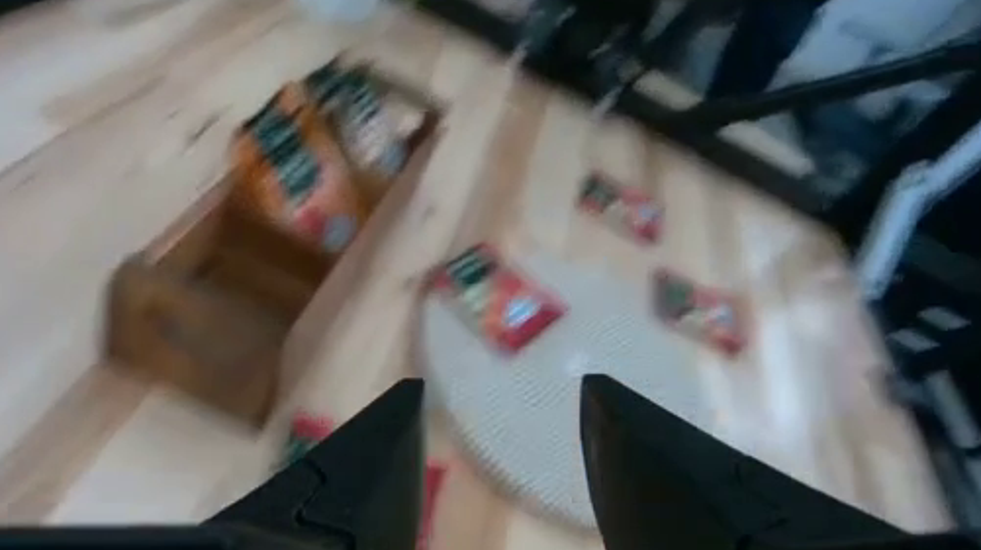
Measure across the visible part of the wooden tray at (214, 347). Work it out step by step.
Physical span ≈ 9.5 cm
Edges: (212, 190), (357, 283)
Span in the image = √((357 - 212)² + (283 - 190)²) = 172 px
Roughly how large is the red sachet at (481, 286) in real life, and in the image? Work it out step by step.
Physical span ≈ 7.0 cm
Edges: (450, 261), (538, 333)
Span in the image = √((538 - 450)² + (333 - 261)²) = 114 px
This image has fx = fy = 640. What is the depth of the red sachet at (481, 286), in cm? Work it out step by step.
Distance = focal length × physical span / span in the image = 640 × 7.0 / 114 = 39.3 cm
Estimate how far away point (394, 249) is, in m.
0.40
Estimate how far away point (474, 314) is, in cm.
37.2
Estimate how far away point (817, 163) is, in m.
0.79
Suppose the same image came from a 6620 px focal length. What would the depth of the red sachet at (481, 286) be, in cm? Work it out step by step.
Distance = focal length × physical span / span in the image = 6620 × 7.0 / 114 = 406.5 cm
